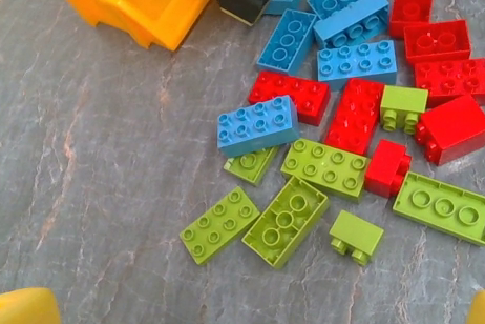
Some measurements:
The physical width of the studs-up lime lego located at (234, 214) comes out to 31 millimetres.
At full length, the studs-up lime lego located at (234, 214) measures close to 62 millimetres.
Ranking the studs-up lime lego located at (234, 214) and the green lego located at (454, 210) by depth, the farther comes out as the studs-up lime lego.
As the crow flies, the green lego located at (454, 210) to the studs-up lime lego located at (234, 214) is 161 millimetres.
